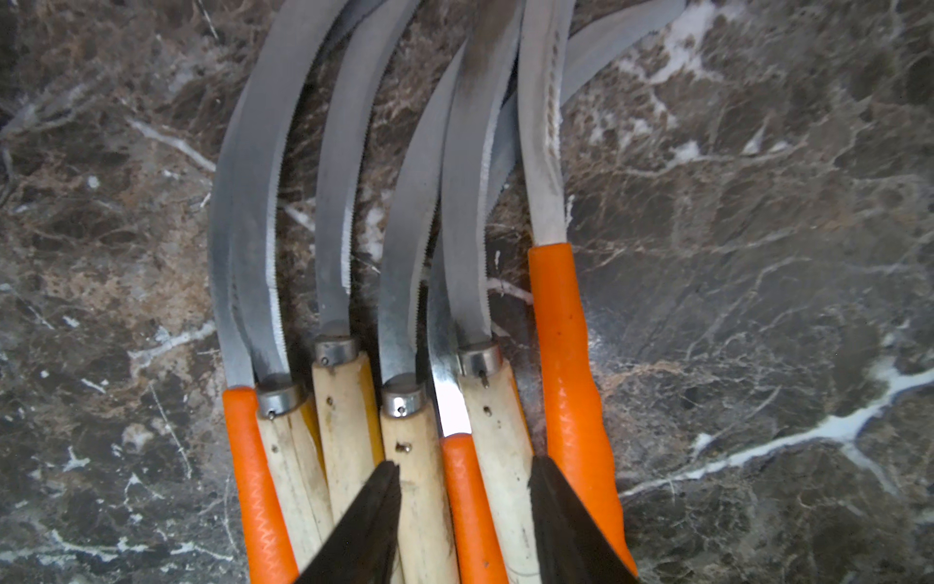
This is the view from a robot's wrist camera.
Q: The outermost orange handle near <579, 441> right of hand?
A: yes
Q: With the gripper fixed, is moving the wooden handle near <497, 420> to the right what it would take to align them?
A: no
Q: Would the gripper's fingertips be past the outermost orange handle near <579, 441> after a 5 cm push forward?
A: yes
